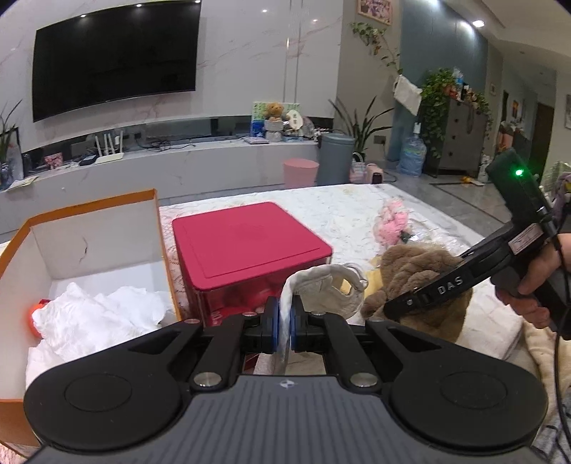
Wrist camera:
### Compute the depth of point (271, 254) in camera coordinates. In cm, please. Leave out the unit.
20.4

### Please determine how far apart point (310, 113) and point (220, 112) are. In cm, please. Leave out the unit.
72.2

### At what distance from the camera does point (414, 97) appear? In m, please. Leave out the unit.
2.111

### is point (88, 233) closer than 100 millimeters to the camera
no

